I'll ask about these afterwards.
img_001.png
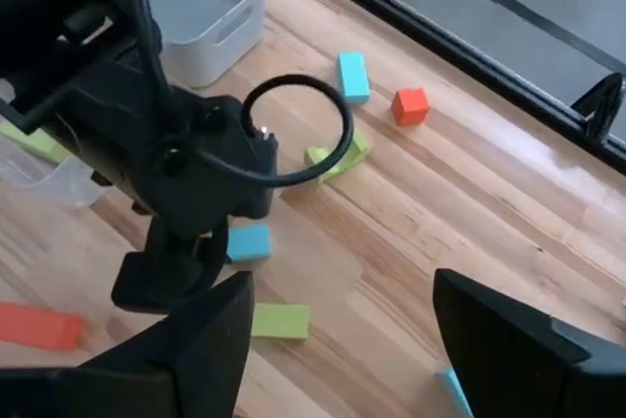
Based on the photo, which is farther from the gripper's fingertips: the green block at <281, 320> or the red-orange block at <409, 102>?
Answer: the red-orange block
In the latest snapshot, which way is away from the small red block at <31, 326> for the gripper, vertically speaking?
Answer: up
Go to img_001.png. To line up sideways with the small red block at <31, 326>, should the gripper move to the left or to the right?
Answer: left
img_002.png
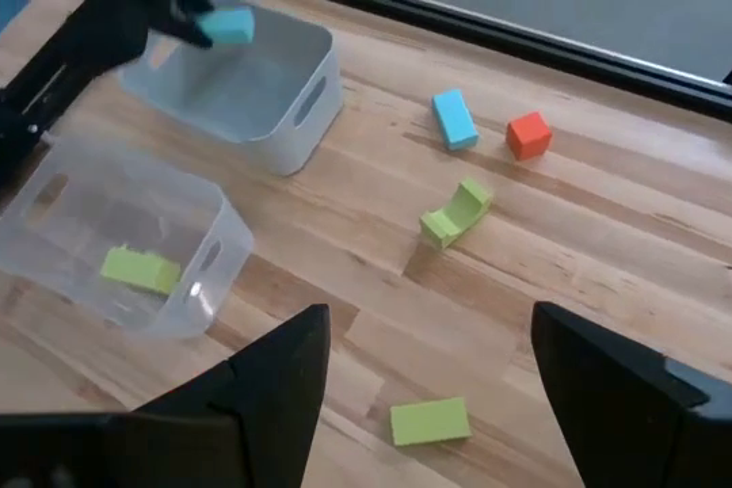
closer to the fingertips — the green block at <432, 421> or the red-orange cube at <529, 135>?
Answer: the green block
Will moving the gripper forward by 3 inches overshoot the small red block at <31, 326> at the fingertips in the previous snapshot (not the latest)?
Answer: nope
